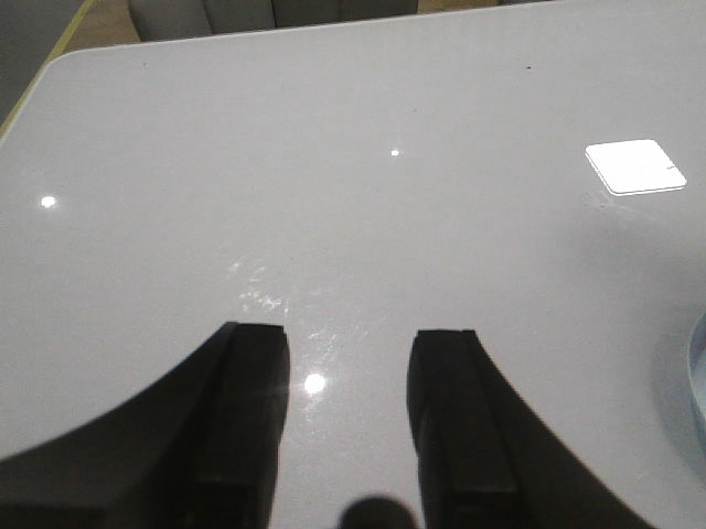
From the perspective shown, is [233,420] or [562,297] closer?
[233,420]

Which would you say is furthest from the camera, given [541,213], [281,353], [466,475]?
[541,213]

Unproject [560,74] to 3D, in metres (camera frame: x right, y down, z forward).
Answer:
(0.245, -0.196, 0.645)

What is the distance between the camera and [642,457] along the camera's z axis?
32.8cm

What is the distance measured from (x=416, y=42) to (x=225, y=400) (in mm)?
708

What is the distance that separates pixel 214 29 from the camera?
98.7 cm

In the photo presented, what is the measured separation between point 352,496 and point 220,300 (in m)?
0.186

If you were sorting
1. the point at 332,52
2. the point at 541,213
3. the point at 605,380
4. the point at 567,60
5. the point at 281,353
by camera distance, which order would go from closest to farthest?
the point at 281,353, the point at 605,380, the point at 541,213, the point at 567,60, the point at 332,52

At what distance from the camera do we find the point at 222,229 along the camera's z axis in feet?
1.622

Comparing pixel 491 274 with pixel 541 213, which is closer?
pixel 491 274

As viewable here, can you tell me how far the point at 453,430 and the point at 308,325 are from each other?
33.3 cm

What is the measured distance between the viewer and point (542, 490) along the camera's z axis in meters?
0.070

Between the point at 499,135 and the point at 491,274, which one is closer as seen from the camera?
the point at 491,274

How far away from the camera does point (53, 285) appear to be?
458mm

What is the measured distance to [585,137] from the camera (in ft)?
1.821

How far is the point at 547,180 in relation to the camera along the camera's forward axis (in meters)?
0.512

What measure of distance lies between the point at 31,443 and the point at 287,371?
0.336 m

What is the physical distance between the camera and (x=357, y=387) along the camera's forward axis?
37.2cm

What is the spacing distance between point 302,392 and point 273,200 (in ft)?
0.686

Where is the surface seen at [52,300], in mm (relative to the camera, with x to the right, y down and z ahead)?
(-247, 50, 448)

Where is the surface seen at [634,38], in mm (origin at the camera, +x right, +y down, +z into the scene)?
(359, -258, 696)

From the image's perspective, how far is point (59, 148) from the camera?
1.982ft

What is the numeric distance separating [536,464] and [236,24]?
1.047 meters
